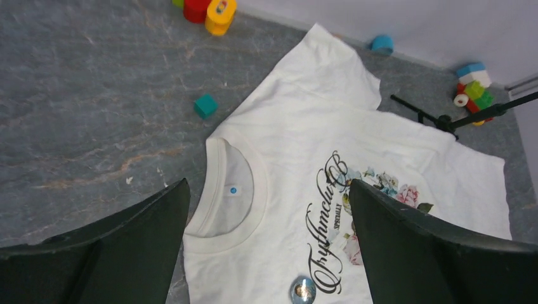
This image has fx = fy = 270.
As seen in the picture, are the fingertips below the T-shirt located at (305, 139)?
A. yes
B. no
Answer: A
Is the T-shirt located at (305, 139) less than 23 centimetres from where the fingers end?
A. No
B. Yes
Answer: A
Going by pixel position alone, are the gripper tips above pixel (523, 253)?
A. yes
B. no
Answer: A
